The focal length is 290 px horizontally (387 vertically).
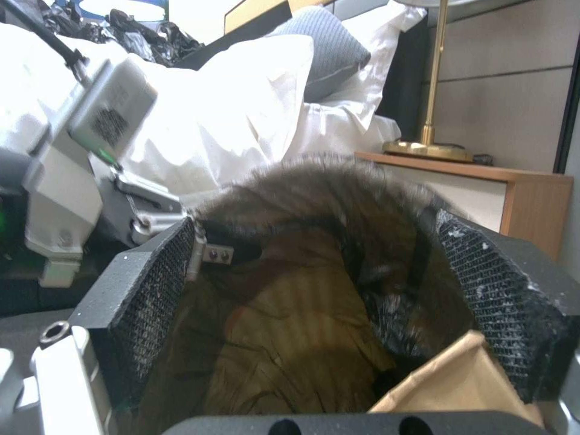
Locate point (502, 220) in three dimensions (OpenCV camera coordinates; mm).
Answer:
(374, 6, 511)

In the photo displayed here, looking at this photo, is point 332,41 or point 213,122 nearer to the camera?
point 213,122

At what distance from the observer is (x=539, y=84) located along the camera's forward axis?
2.311 feet

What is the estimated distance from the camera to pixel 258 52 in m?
0.629

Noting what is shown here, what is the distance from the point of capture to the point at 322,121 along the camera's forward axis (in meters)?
0.763

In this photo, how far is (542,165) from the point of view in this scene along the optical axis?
27.79 inches

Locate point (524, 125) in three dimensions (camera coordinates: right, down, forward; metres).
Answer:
(0.592, -0.172, 0.734)

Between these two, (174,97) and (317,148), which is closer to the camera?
(174,97)

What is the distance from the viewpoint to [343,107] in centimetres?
80.9

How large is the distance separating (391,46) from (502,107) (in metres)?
0.337

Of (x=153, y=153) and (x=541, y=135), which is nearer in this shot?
(x=153, y=153)

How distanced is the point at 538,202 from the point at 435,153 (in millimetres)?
228

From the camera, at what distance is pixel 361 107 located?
81.9 centimetres

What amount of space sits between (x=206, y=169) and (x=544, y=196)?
0.668m

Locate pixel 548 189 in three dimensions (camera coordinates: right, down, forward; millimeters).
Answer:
(522, -41, 586)

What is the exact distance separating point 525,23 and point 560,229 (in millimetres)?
388

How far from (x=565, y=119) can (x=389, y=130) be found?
1.330 ft

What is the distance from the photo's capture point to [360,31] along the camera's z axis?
0.920 metres

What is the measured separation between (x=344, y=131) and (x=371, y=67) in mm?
217

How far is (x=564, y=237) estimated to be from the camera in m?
0.673

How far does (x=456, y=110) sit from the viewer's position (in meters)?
0.874
